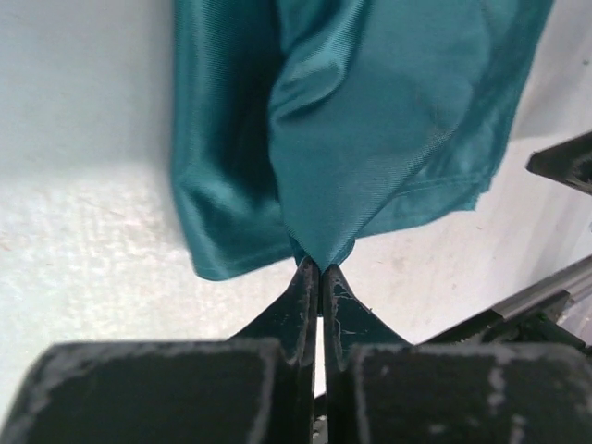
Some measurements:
The range from the camera to the point at [516, 260] is 15.7 inches.
The depth of the point at [465, 191] is 10.9 inches.
The camera sees the point at [348, 225] at a depth of 5.7 inches.
The distance of the point at [348, 225] from the point at [503, 191] is about 9.4 inches.
Relative to the camera, the point at [425, 339] sits at a depth of 14.3 inches.
The point at [271, 72] is at a depth of 6.7 inches.
Along the camera's viewing axis, the point at [503, 191] is 12.7 inches out.
The distance of the point at [516, 260] from the point at [425, 339] is about 5.4 inches.
